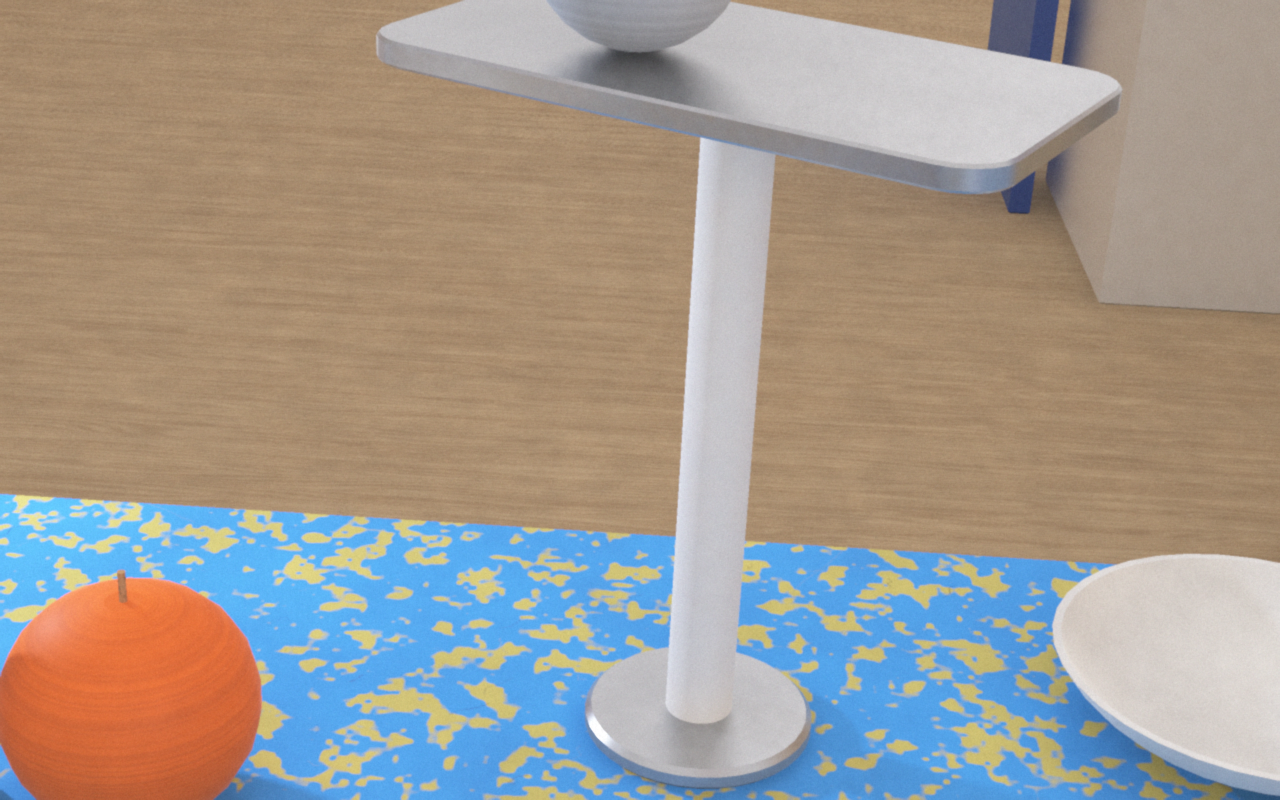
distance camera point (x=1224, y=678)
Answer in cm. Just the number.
70.7
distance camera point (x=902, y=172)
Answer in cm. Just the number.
49.7
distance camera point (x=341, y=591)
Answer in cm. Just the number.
74.1
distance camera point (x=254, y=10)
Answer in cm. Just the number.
432.4
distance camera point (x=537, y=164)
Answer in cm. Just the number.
345.3
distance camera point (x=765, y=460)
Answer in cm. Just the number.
244.8
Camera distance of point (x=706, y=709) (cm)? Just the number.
65.7
